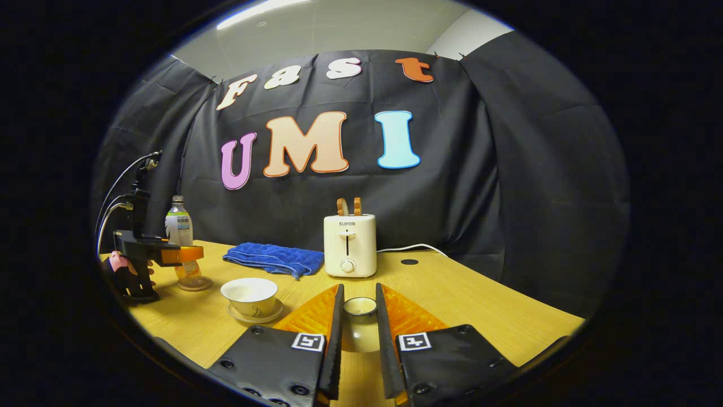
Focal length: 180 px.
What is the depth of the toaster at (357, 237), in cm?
43.5
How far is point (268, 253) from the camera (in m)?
0.49
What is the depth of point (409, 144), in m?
0.68
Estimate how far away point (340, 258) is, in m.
0.41
